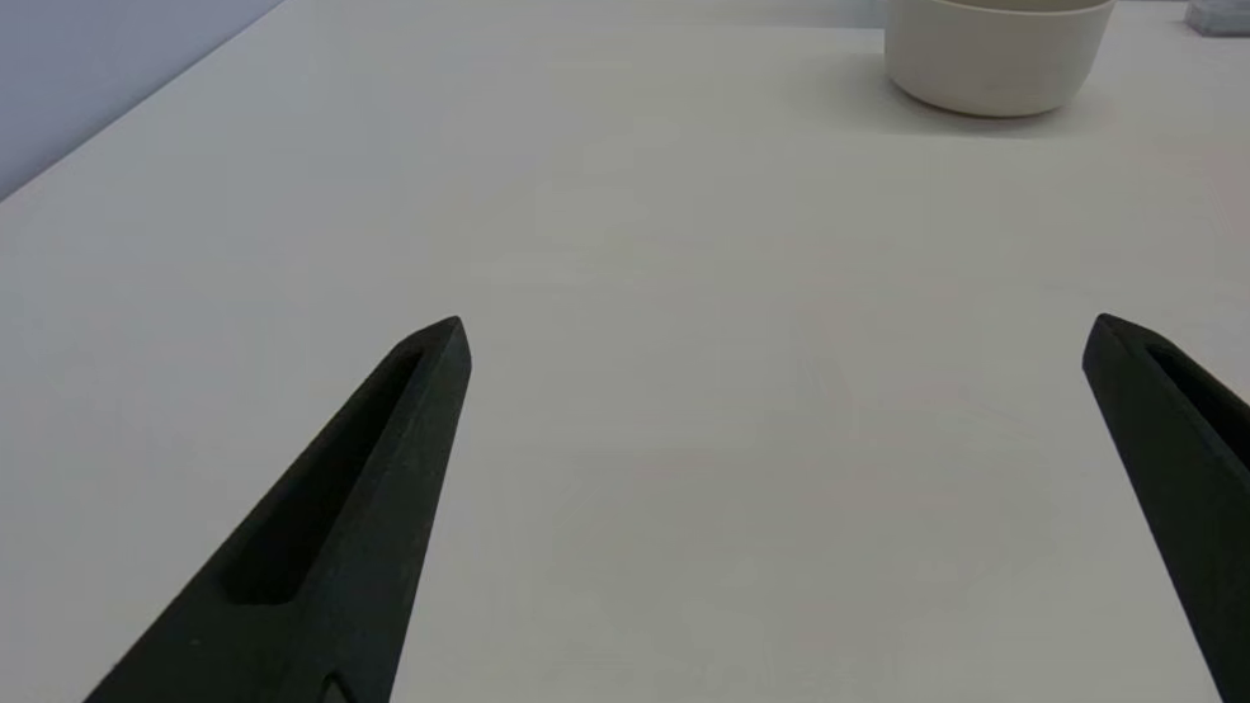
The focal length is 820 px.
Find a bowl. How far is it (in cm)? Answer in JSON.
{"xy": [999, 14], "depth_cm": 37.1}
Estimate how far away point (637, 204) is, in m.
0.351
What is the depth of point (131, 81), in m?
0.427
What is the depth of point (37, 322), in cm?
28.6
